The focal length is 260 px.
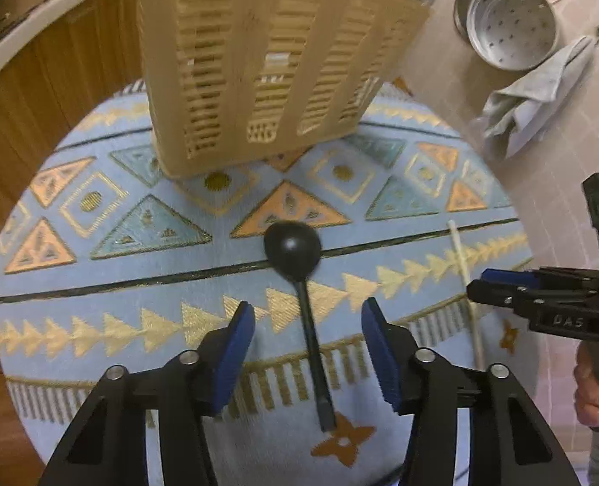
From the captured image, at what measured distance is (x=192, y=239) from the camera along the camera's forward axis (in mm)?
159

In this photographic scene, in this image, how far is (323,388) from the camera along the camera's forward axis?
143mm

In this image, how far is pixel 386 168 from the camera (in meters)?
0.23

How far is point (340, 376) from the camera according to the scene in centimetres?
14.9

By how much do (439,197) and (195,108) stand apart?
0.760 feet

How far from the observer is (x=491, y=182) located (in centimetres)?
28.9

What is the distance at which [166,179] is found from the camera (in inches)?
6.66

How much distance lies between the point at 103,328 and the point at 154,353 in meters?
0.04

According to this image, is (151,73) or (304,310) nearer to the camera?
(151,73)

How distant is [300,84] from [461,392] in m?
0.17

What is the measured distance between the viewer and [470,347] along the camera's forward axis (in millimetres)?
180

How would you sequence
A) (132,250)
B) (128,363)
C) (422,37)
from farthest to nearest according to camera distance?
(422,37) > (132,250) > (128,363)

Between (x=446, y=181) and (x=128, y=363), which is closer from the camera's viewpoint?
(x=128, y=363)

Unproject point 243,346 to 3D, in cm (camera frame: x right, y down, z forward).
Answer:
(-2.4, 4.3, 10.3)

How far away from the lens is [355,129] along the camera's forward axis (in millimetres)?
234

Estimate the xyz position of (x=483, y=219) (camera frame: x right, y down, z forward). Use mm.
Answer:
(213, -27, 249)

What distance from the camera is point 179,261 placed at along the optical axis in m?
0.15

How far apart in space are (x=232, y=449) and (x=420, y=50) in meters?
1.03

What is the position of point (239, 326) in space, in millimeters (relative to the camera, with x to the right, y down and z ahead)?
(-25, 34, 102)

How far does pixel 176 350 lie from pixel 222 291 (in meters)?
0.05

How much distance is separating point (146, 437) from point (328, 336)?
13.6 cm

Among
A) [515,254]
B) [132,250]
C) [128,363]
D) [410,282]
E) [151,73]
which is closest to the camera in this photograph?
[151,73]

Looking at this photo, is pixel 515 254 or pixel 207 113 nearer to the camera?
pixel 207 113
